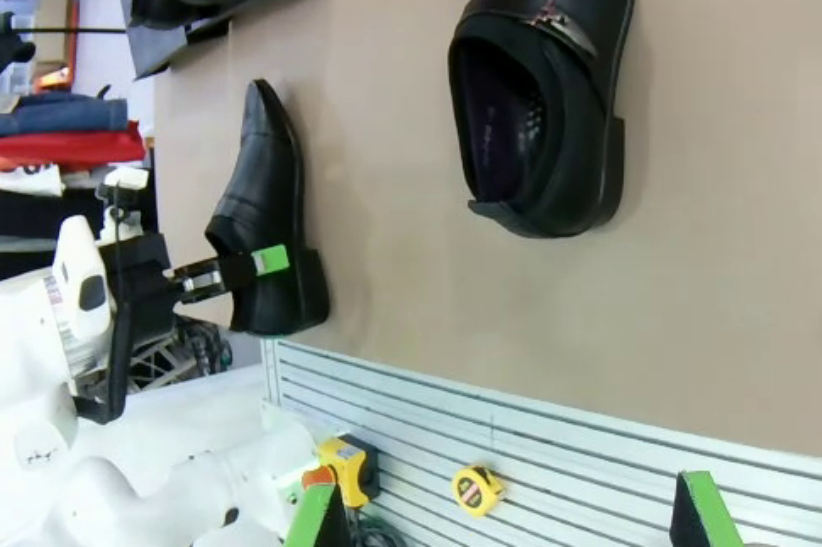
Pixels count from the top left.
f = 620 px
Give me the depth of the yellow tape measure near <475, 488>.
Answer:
70 cm or so.
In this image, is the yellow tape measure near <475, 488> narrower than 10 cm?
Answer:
Yes.
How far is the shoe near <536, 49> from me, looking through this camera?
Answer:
Roughly 31 cm.
